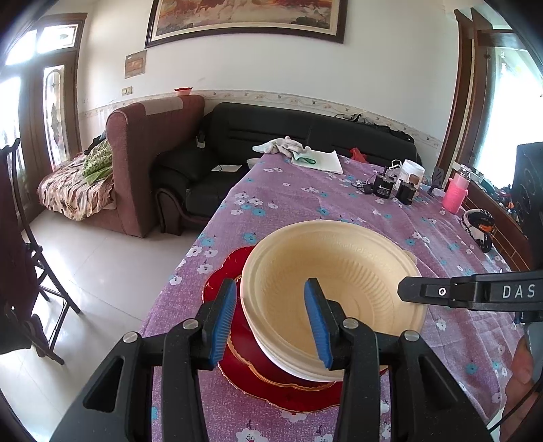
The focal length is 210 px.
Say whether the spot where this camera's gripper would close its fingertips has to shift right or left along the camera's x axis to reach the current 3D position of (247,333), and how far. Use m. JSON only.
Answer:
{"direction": "left", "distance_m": 0.021}

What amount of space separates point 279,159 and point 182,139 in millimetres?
1127

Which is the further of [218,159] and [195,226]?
[218,159]

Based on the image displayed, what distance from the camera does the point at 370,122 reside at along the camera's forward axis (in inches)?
59.90

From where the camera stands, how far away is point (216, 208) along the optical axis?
123.3 centimetres

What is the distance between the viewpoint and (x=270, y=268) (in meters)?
0.17

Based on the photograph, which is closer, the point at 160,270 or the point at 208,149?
the point at 160,270

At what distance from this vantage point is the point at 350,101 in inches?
58.00

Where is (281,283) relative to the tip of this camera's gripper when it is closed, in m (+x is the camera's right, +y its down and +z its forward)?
(0.009, 0.010, 0.039)

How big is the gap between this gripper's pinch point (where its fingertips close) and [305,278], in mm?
60

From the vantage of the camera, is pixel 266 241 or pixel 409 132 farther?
pixel 409 132

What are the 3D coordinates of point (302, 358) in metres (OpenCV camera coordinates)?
(0.018, 0.073, 0.100)

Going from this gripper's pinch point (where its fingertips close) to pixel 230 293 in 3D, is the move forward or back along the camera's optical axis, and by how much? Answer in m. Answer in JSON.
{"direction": "back", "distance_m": 0.025}

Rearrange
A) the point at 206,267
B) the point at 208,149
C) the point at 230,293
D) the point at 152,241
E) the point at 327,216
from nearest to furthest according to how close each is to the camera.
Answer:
the point at 230,293 → the point at 206,267 → the point at 327,216 → the point at 152,241 → the point at 208,149

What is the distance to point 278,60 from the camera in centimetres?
134.9

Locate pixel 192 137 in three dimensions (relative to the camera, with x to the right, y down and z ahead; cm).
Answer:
(-64.9, -76.0, 152.7)

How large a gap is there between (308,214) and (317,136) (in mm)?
1312

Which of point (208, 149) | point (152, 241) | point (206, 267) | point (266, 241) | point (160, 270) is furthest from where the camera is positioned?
point (208, 149)

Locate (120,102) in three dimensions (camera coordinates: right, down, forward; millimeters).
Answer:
(-1744, -1467, 1603)

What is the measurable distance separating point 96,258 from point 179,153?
96.5 cm

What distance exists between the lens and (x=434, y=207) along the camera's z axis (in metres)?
0.56

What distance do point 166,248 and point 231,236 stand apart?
118.2 centimetres

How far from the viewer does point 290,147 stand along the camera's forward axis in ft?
2.23

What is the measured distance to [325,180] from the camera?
1.884 ft

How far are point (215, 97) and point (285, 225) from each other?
1.79m

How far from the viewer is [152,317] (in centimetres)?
19.1

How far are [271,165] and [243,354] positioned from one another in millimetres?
525
